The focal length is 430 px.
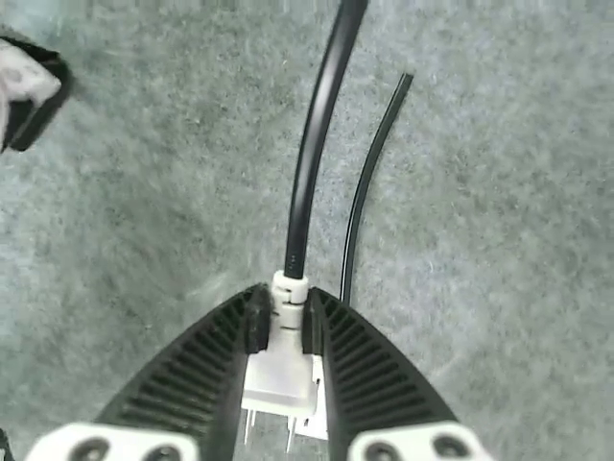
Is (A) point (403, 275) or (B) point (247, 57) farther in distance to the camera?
(A) point (403, 275)

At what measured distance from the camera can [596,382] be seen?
241mm

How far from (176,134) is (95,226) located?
0.206 feet

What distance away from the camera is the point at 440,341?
0.235 m

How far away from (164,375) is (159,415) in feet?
0.037

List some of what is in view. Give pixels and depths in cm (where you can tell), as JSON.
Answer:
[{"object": "white two-prong plug", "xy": [281, 369]}, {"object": "grey worktop", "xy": [499, 288], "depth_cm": 23.0}]

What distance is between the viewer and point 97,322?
23.0cm

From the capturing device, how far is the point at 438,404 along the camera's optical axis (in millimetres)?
86

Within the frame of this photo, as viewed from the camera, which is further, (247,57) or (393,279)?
(393,279)

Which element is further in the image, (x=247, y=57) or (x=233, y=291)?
(x=233, y=291)

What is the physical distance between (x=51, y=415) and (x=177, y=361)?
200 mm

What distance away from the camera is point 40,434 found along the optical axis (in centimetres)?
24.1

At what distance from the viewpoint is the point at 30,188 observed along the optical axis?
0.217 meters

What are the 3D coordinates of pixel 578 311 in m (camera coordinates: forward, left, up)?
(0.233, -0.141, -0.043)

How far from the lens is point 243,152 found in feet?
0.704

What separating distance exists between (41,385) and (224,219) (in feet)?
0.451

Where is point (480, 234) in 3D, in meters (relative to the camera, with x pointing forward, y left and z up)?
(0.225, -0.085, -0.002)

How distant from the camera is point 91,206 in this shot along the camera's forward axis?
21.9 cm
